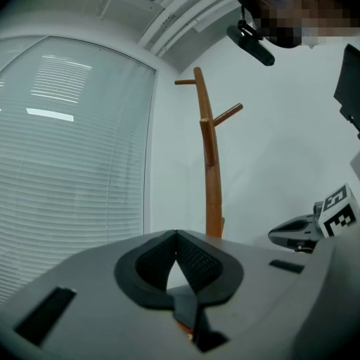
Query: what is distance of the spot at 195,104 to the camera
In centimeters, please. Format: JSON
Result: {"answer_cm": 69.1}
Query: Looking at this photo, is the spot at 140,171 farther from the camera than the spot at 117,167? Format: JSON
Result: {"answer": true}
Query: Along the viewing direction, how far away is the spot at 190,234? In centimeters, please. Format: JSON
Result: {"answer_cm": 9.5}
